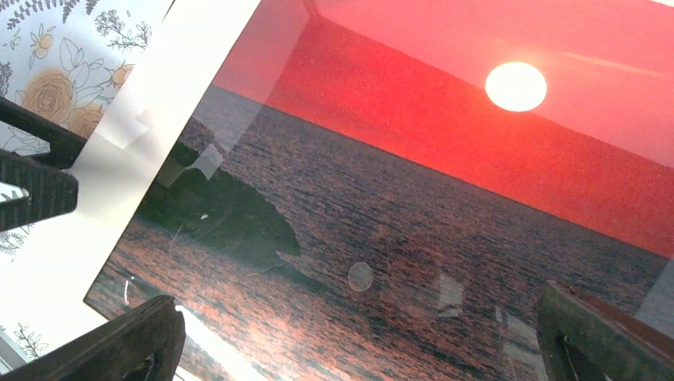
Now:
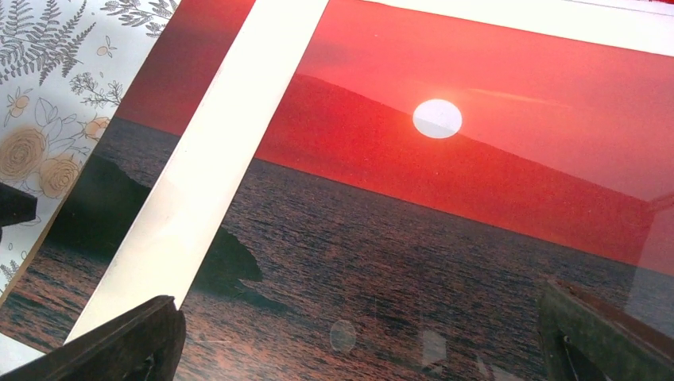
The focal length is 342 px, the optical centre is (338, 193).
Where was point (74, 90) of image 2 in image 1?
[99, 30]
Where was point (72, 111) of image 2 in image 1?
[99, 55]
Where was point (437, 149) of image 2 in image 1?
[509, 124]
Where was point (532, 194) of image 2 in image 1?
[621, 186]
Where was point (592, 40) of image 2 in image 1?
out of view
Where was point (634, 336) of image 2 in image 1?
on the gripper
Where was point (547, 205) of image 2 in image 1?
[637, 201]
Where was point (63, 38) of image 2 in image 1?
out of view
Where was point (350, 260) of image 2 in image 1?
[398, 243]
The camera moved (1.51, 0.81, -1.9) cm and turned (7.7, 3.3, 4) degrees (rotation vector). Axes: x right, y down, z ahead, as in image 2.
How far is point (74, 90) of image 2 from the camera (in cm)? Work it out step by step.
In image 1: (99, 30)
Lens distortion: small
Corrected for the turn = (99, 30) rotated by (-7.7, -3.3, -4) degrees = (72, 95)
Parallax in y = 95 - 90 = 5 px, too small to triangulate
Estimated depth: about 24.0 cm
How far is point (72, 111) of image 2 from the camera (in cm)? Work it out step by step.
In image 1: (99, 55)
Lens distortion: small
Corrected for the turn = (99, 55) rotated by (-7.7, -3.3, -4) degrees = (72, 119)
Parallax in y = 119 - 111 = 8 px, too small to triangulate
Estimated depth: about 23.4 cm
